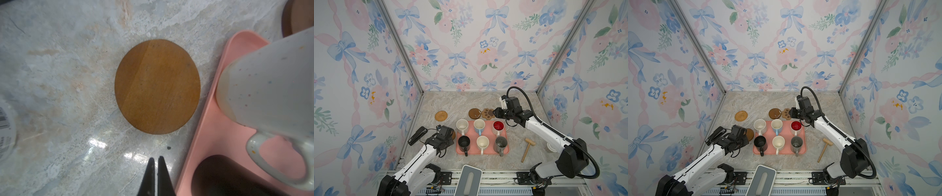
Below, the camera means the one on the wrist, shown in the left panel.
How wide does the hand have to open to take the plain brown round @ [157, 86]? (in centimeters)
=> My estimate is 10.8 cm.
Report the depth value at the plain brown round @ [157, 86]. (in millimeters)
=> Around 136 mm.
